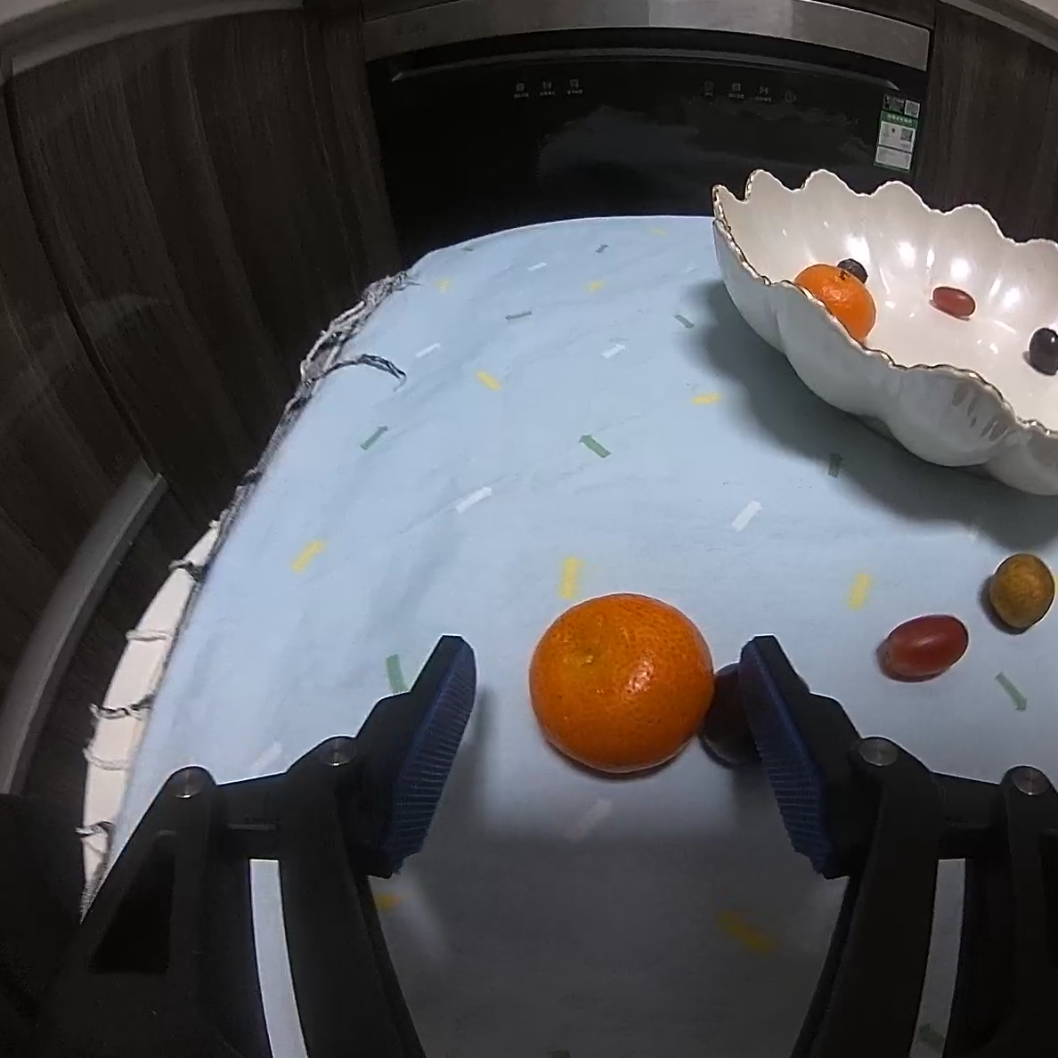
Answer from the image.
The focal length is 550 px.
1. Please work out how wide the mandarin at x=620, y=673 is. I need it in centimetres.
Roughly 4.2 centimetres.
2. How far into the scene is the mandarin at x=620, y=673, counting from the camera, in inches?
Roughly 4.5 inches.
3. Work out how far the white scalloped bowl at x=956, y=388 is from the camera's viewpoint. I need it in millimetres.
Roughly 139 millimetres.
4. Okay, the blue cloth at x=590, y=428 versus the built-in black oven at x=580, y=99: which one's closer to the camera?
The blue cloth.
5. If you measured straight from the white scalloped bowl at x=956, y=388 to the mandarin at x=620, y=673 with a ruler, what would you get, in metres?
Roughly 0.127 metres.
